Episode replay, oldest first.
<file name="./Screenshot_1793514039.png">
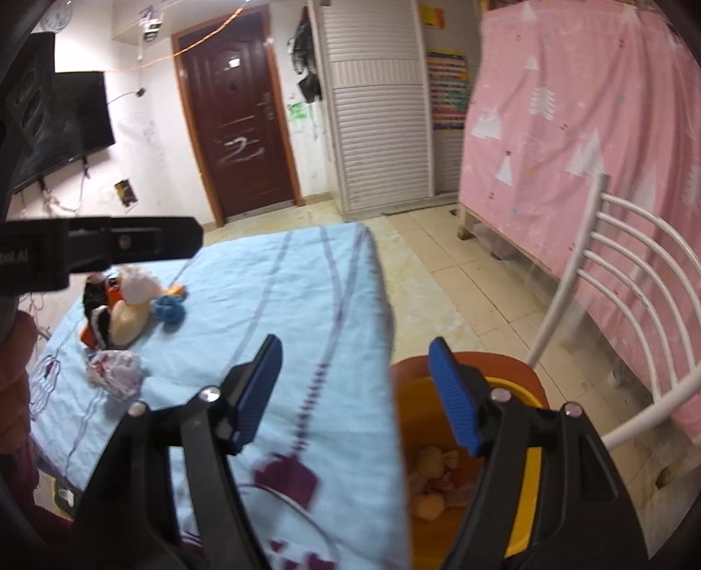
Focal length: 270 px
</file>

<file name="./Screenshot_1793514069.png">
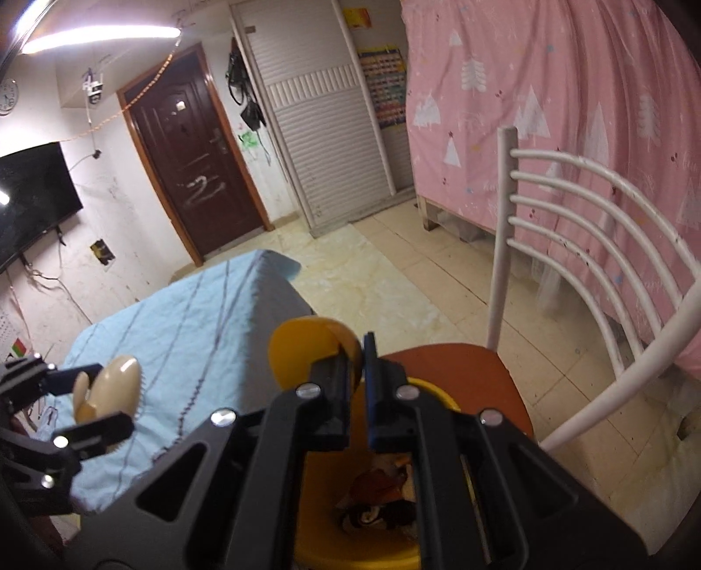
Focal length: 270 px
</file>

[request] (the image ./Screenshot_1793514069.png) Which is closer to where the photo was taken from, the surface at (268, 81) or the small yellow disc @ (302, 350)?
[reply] The small yellow disc @ (302, 350)
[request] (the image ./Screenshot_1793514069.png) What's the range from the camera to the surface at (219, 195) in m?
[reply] 2.237 metres
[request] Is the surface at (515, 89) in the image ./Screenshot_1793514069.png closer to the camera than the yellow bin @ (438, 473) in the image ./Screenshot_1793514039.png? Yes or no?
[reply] No
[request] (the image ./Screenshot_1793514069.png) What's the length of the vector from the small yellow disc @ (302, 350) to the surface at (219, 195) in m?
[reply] 2.599 metres
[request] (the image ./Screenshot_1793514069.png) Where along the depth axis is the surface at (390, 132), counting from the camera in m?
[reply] 1.916 metres
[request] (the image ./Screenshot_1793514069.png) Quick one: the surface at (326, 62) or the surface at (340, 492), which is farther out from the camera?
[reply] The surface at (326, 62)
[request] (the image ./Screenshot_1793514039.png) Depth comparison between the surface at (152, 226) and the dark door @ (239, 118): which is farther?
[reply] The dark door @ (239, 118)
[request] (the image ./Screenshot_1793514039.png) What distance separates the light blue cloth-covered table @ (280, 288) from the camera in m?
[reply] 0.279 metres
